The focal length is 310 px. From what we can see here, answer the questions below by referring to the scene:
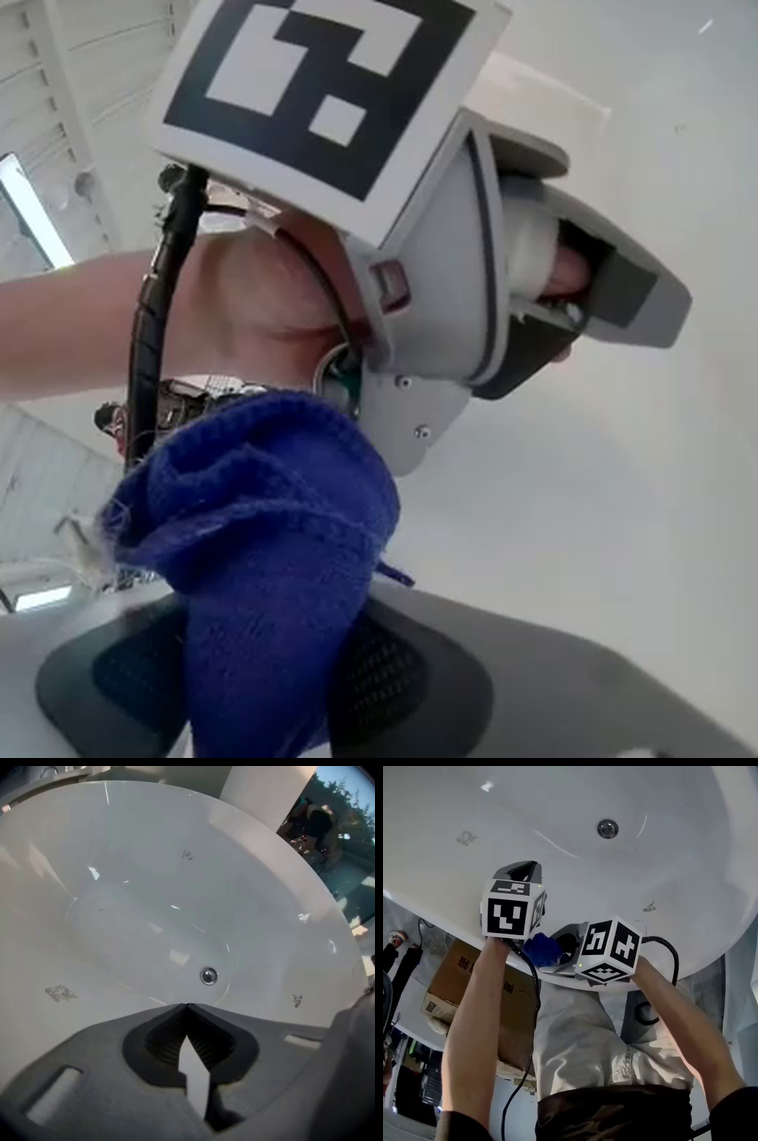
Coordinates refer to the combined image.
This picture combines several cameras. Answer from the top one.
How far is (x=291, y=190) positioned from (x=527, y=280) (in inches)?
3.44

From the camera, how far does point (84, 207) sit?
1817 mm

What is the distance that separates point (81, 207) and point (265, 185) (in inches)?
132.62

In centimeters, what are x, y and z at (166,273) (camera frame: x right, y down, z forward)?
(-7.1, -4.0, 9.0)

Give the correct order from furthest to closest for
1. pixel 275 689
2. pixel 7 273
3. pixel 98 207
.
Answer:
pixel 98 207 → pixel 7 273 → pixel 275 689

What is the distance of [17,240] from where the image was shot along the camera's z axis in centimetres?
120.0

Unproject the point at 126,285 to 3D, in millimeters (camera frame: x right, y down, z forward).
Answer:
(-100, -44, 99)

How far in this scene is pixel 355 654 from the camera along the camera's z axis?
0.167 ft

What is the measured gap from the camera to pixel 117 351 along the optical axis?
9.9 centimetres

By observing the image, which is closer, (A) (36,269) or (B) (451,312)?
(B) (451,312)

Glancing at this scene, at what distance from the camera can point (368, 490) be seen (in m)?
0.073

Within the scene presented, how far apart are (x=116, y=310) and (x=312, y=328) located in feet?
0.275

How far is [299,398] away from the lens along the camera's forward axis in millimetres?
72

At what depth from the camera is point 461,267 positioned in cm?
9.0

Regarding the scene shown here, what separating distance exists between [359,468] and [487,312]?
59mm

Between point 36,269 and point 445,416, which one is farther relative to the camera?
point 36,269

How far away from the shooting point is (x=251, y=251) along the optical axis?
0.355 feet

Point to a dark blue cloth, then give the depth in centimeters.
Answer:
[270, 541], 5.0 centimeters
